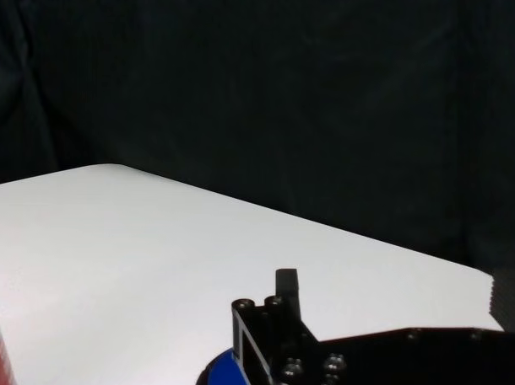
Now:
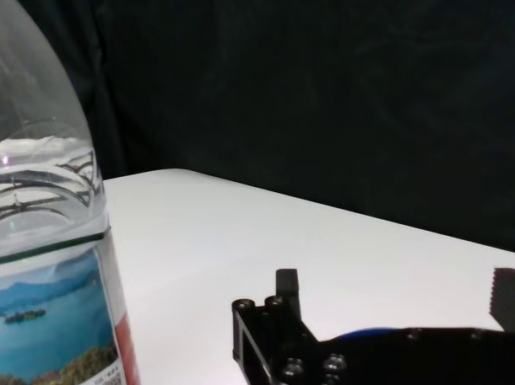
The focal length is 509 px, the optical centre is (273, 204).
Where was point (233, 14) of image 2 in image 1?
[157, 13]
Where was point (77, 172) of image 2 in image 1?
out of view
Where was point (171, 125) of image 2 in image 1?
[102, 121]
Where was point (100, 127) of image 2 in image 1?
[29, 122]
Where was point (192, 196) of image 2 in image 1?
[123, 195]
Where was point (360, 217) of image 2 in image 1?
[286, 217]
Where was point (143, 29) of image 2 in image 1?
[69, 23]
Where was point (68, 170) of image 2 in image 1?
out of view
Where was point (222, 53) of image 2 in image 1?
[148, 51]
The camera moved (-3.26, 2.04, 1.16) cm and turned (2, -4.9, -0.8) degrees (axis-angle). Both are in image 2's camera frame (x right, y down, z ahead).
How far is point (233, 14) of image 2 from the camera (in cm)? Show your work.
Match in image 1: (157, 13)
Lens distortion: small
Without the rotation = (157, 13) rotated by (-2, 4.9, 0.8) degrees = (206, 35)
Parallax in x = 206 - 233 = -27 px
Pixels from centre = 206 - 273 = -67 px
Depth = (focal length * move right - pixels from centre * move ahead) / parallax = (509 * (-3.26) - (-67) * 1.16) / (-27) = (-1659.34 - (-77.72)) / (-27) = -1581.62 / (-27) = 58.6 cm
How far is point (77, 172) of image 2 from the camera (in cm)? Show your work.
Match in image 1: out of view, so can't triangulate
Depth by eye ≈ 15.8 cm
